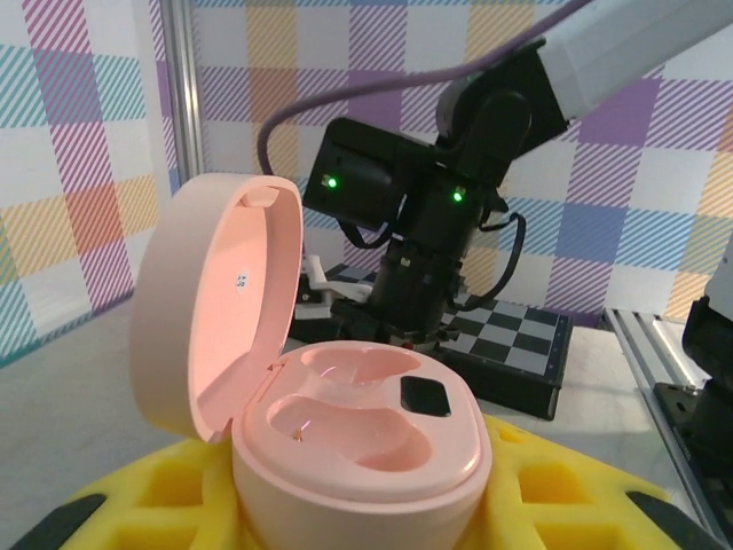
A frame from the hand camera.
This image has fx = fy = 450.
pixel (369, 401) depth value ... 2.9 in
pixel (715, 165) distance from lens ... 24.1 in
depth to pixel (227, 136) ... 31.5 in
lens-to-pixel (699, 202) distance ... 24.9 in
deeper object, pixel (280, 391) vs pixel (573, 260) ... Pixel (573, 260)
